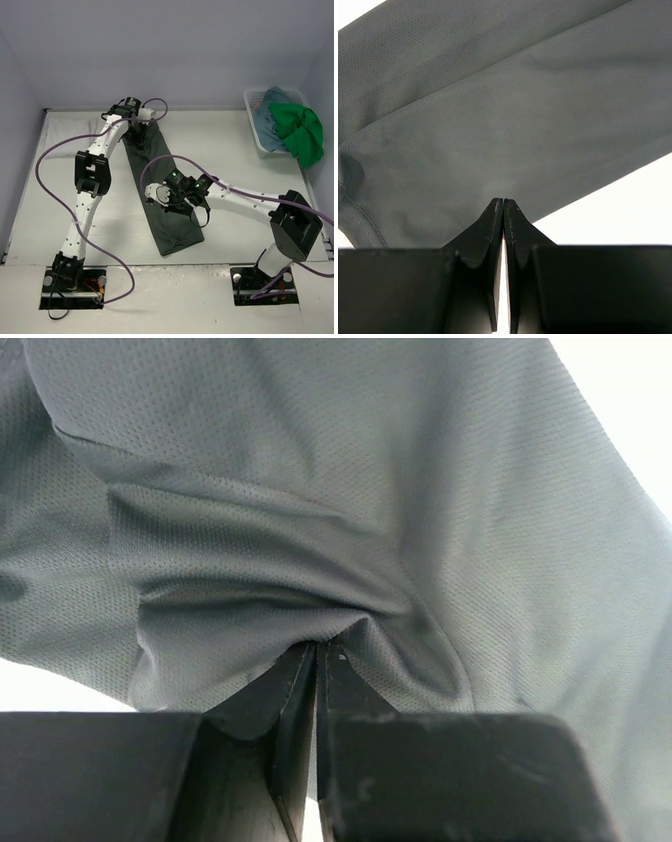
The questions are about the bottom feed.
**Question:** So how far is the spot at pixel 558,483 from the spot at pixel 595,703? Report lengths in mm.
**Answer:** 95 millimetres.

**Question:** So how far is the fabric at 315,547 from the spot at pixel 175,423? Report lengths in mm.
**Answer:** 49 millimetres.

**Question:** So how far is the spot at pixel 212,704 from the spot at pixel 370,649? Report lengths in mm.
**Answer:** 55 millimetres.

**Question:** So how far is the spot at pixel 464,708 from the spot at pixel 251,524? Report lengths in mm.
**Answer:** 95 millimetres.

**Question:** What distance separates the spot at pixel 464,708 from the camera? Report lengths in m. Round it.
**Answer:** 0.14 metres.

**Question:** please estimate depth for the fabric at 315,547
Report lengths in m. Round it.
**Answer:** 0.12 metres.

